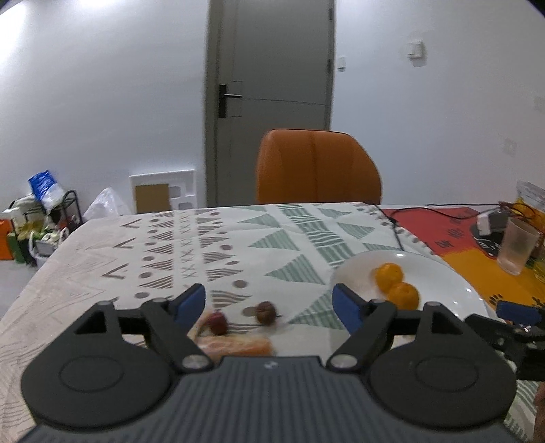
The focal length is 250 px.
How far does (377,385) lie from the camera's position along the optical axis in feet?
0.156

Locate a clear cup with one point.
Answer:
[518, 250]

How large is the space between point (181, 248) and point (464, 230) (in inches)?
26.21

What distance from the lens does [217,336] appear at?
237 millimetres

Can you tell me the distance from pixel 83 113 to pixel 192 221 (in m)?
1.563

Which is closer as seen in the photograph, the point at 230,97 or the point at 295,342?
the point at 295,342

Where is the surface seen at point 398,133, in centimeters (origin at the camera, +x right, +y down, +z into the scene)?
(63.8, -47.0, 108.6)

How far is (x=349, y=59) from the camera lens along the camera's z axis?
4.397ft

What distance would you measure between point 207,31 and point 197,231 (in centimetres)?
154.3

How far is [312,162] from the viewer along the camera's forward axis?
2.785 feet

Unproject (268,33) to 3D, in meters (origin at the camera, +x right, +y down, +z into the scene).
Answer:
(-0.014, -1.315, 1.348)

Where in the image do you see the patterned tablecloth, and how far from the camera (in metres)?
(238,245), 0.402 metres

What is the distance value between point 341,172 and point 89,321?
89.3 centimetres

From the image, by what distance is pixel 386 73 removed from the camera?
41.50 inches

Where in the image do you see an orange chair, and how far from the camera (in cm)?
(317, 167), 86.1 cm

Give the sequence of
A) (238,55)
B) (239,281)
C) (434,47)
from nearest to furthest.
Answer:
(239,281), (434,47), (238,55)

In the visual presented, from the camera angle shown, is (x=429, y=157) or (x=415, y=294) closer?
(x=415, y=294)

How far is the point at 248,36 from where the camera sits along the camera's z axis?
1332 mm

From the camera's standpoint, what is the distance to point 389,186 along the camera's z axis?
4.016 ft

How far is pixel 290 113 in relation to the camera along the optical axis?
1.640 meters
